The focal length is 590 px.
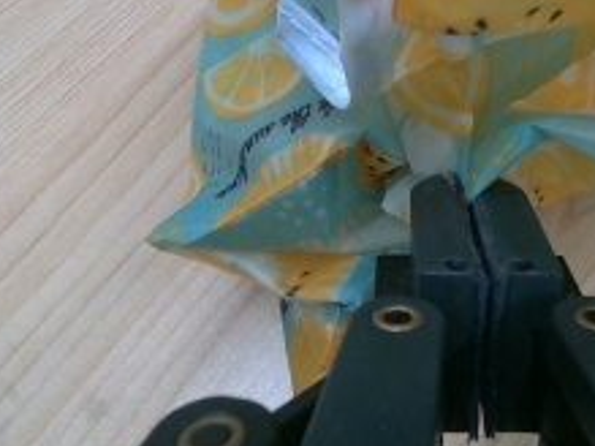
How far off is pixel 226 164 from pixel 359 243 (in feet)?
0.117

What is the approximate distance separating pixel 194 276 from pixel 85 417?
0.044 metres

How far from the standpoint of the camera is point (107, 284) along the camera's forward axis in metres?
0.177

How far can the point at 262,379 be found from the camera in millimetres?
157

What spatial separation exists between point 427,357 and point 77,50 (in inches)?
7.18

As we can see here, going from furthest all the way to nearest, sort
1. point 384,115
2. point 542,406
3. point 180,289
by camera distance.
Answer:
point 180,289 > point 384,115 > point 542,406

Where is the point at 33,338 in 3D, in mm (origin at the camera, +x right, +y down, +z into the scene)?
(-70, 31, 177)

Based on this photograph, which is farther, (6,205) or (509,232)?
(6,205)

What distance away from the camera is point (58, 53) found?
0.688 ft

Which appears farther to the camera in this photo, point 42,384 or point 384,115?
point 42,384

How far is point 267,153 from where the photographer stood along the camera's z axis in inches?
4.69

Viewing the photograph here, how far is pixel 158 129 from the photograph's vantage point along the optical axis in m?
0.190

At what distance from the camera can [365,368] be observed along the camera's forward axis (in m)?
0.065

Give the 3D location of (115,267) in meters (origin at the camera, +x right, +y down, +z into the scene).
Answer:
(-0.050, 0.012, 0.178)

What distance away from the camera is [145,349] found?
168mm

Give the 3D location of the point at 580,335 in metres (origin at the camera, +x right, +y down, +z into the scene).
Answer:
(0.033, 0.013, 0.065)

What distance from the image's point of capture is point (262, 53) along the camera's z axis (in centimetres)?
13.3

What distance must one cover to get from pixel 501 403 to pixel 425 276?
2.2 centimetres

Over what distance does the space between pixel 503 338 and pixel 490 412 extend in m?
0.012

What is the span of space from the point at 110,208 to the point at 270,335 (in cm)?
6.3

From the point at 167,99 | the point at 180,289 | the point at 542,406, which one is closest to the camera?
the point at 542,406

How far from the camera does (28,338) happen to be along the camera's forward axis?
177 mm

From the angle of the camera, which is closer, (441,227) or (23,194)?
(441,227)
